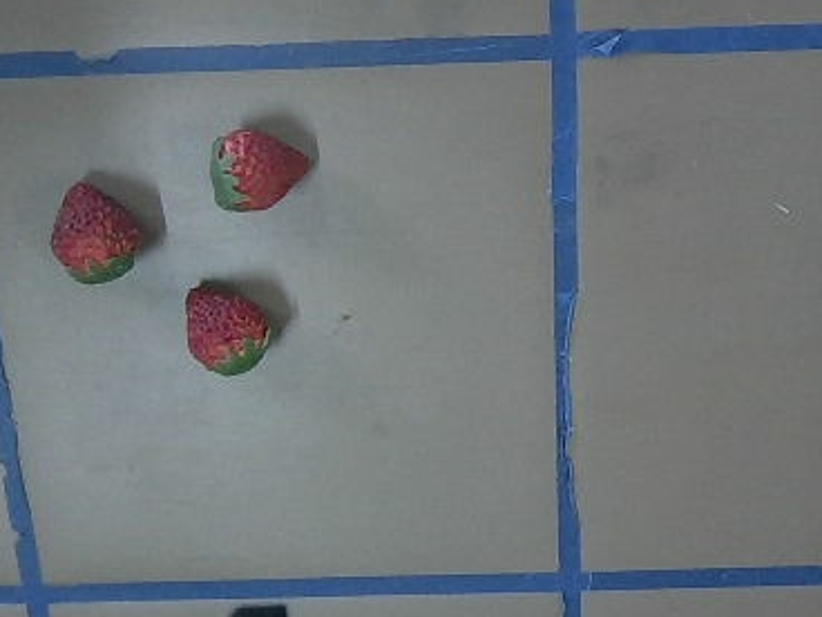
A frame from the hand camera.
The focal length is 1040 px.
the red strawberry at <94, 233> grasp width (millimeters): 31
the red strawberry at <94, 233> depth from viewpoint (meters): 0.39
